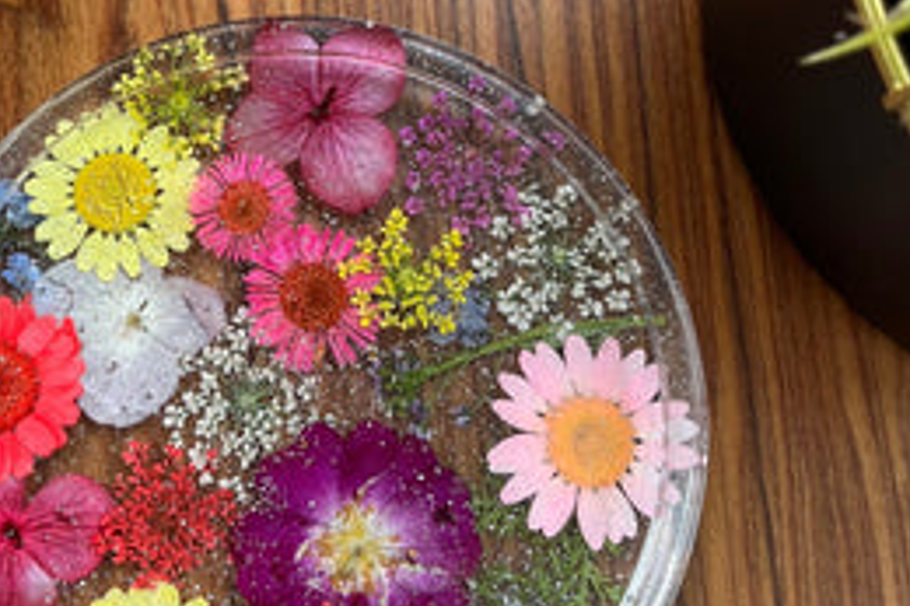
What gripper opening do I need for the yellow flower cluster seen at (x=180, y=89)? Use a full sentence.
To fit around the yellow flower cluster seen at (x=180, y=89), the fingers should spread 0.6 inches.
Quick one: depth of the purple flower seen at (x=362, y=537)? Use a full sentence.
The image puts the purple flower seen at (x=362, y=537) at a depth of 13.3 inches.
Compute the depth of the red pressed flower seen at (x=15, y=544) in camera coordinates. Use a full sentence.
From the viewpoint of this photo, the red pressed flower seen at (x=15, y=544) is 13.3 inches away.
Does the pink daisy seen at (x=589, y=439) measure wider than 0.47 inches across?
yes
